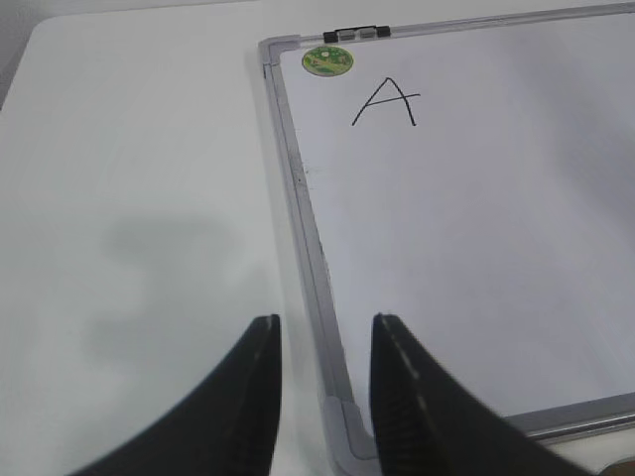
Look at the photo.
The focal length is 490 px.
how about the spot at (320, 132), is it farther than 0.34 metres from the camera yes
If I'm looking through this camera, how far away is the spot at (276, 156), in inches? 18.0 inches
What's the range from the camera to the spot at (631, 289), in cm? 37.3 centimetres
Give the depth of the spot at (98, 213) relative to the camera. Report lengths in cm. 41.5 centimetres
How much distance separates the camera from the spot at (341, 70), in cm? 53.6 centimetres
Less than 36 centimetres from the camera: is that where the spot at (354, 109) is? no
